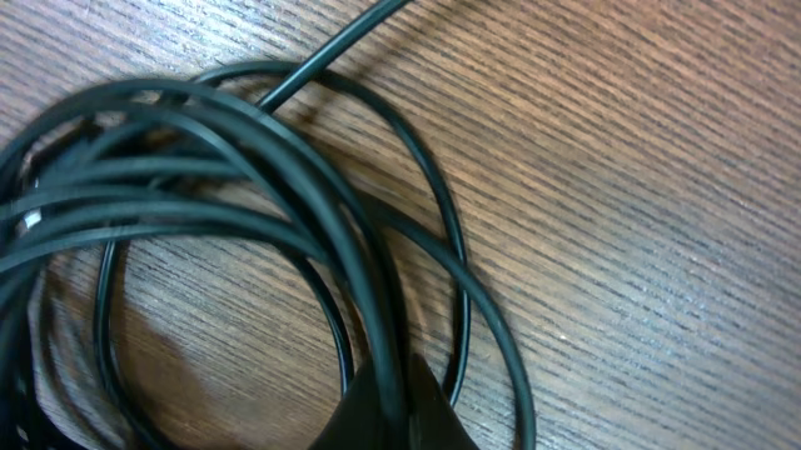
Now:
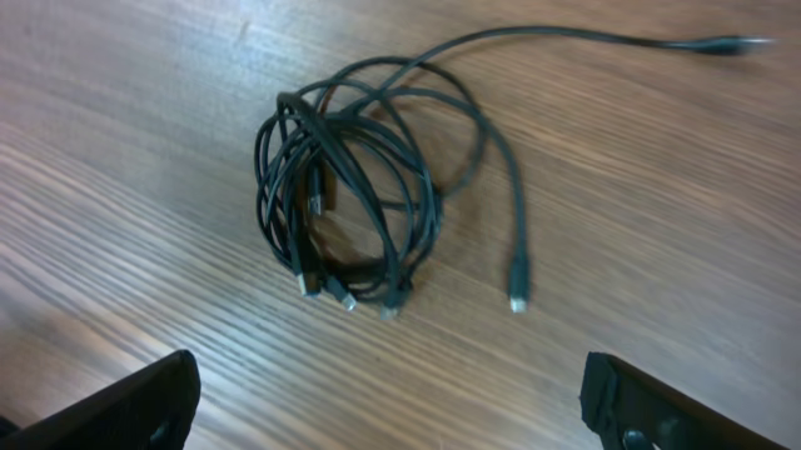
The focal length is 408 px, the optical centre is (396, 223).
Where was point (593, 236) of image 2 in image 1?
out of view
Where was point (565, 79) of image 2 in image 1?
[555, 234]
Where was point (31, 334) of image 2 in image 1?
out of view
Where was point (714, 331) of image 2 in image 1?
out of view
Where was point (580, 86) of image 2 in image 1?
[587, 256]
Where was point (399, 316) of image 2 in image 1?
out of view
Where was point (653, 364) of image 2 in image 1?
out of view
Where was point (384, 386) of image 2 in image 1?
out of view
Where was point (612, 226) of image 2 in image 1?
out of view
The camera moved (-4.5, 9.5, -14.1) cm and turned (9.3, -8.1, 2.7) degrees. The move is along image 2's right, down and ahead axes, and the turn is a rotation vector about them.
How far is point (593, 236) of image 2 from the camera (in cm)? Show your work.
In image 1: out of view, so can't triangulate
Depth ≈ 22.7 cm
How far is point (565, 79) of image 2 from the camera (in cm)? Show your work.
In image 1: (555, 234)
Lens distortion: small
Without the rotation = (555, 234) rotated by (-9.3, 8.1, -2.7) degrees = (631, 295)
Disparity in y = 295 - 79 = 216 px
Pixels from centre = 295 - 223 = 72 px
Depth = (focal length · move down - pixels from centre · move ahead) / disparity = (408 · 9.5 - 72 · (-14.1)) / 216 = (3876 - (-1015.2)) / 216 = 4891.2 / 216 = 22.6 cm
